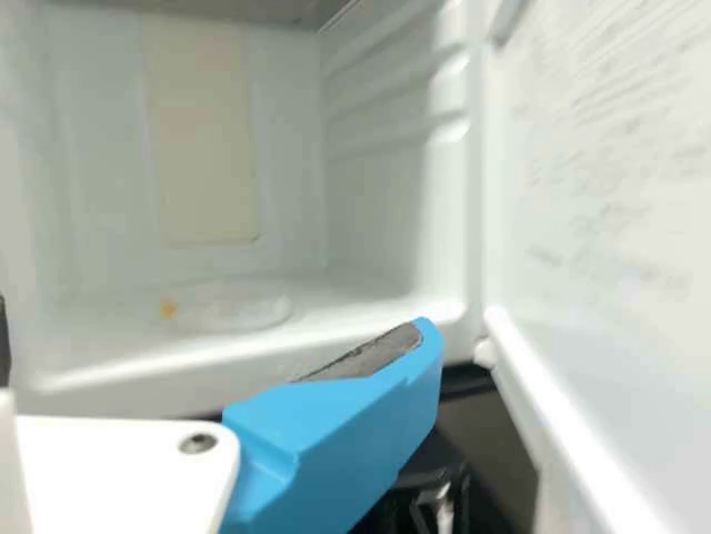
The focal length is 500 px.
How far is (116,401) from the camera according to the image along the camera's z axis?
0.860 feet

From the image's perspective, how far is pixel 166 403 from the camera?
27.1cm
